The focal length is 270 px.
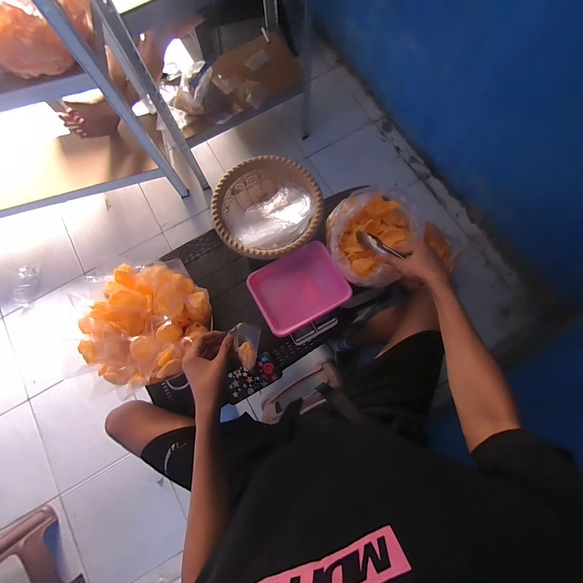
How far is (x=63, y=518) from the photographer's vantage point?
1.069m

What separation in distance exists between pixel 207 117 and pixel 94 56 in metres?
0.386

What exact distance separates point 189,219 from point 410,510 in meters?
1.367

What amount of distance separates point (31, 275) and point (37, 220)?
327 mm

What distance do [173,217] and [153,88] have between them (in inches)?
22.44

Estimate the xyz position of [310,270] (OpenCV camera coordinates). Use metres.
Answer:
(0.051, -0.056, 0.723)

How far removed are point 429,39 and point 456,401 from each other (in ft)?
4.427

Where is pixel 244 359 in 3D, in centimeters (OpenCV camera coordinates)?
(-11.0, 15.9, 62.8)

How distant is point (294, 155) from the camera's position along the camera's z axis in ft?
4.775

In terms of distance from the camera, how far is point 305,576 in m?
0.218

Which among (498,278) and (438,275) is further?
(498,278)

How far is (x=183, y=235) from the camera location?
1.341 meters

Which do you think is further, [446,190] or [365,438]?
[446,190]

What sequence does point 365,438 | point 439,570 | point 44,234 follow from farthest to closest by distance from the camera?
point 44,234, point 365,438, point 439,570

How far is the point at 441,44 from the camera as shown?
1017 mm

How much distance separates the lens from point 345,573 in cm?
20.9

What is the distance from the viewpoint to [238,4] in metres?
1.122

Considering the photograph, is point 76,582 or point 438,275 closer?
point 438,275

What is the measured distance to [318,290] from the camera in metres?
0.711

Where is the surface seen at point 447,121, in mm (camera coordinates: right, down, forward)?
(672, -732, 1168)

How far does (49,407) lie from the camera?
3.992ft

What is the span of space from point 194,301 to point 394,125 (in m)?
1.435

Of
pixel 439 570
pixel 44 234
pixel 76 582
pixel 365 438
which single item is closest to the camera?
pixel 439 570
